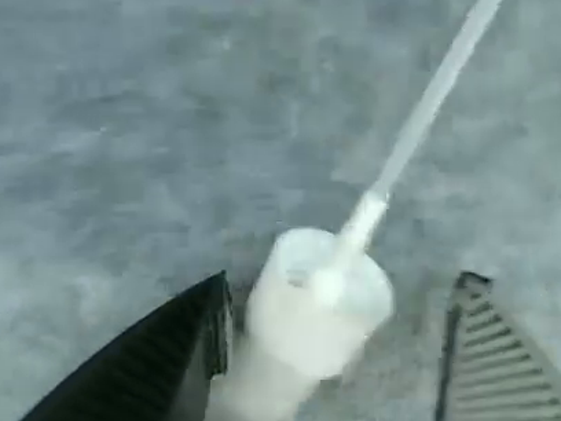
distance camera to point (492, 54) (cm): 10.2
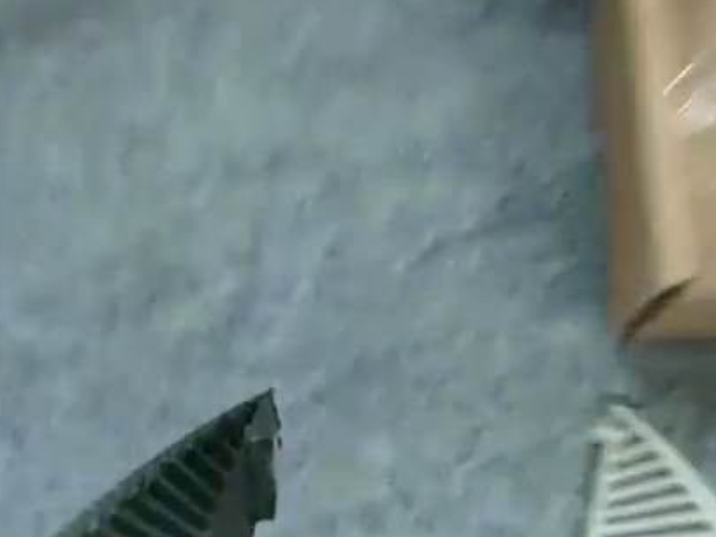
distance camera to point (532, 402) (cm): 18.0
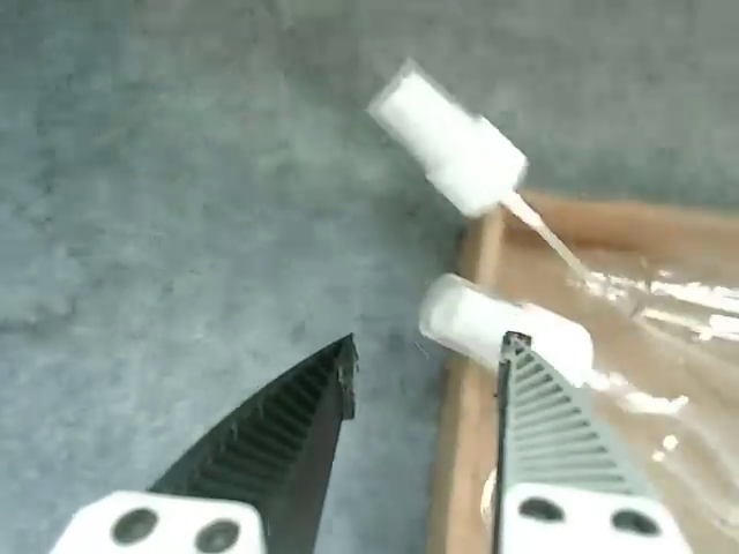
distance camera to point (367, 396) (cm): 18.3
